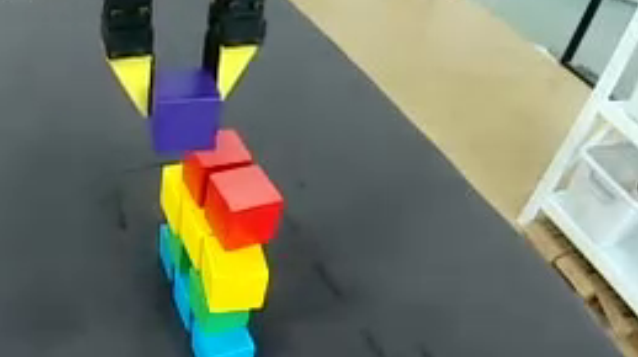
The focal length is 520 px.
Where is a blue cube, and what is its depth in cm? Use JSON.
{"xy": [225, 355], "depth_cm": 29.0}
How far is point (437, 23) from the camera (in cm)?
310.0
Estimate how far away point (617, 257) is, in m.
1.585
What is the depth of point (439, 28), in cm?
303.5
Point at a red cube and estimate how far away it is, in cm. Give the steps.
Position in the image: (242, 198)
Endpoints: (236, 167), (252, 245)
Apparent size = √((252 - 236)² + (245 - 167)²) = 80 px
Actual size ≈ 4.1 cm
Distance from the camera = focal length · actual size / apparent size = 520 · 4.1 / 80 = 26.6 cm
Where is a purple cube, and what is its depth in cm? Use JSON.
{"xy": [188, 99], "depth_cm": 20.9}
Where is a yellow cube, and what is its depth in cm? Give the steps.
Position in the image: (232, 272)
Endpoints: (203, 274), (267, 274)
Apparent size = 267 - 203 = 64 px
Actual size ≈ 3.4 cm
Distance from the camera = focal length · actual size / apparent size = 520 · 3.4 / 64 = 27.6 cm
